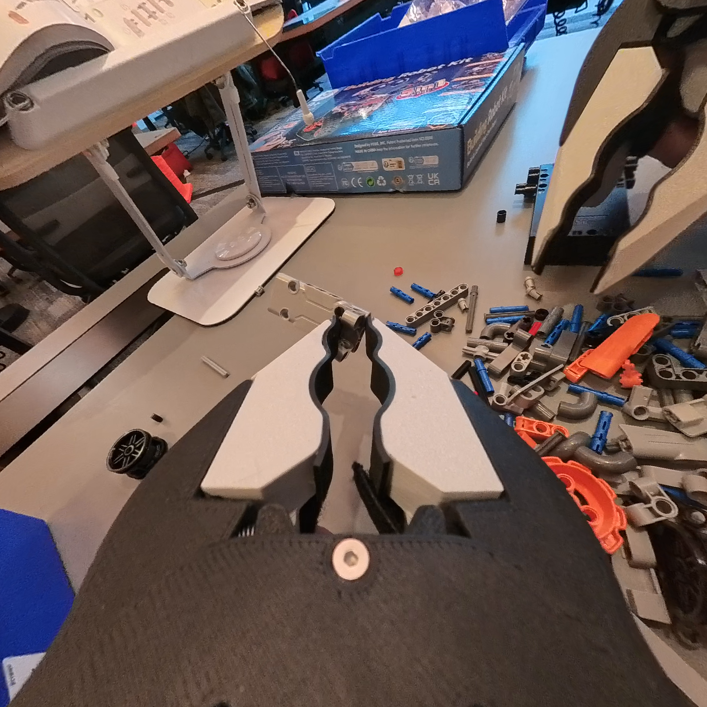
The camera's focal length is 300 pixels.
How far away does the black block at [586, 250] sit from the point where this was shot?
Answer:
Roughly 20.5 centimetres from the viewpoint.
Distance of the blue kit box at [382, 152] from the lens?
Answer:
The camera is 32.2 centimetres from the blue kit box at [382, 152].
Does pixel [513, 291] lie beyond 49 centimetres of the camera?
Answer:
No.
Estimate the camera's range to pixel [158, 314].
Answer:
I'd say 33.9 centimetres.
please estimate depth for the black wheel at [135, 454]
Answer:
Roughly 20.5 centimetres from the viewpoint.
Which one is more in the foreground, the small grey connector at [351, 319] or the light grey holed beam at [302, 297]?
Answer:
The small grey connector is in front.
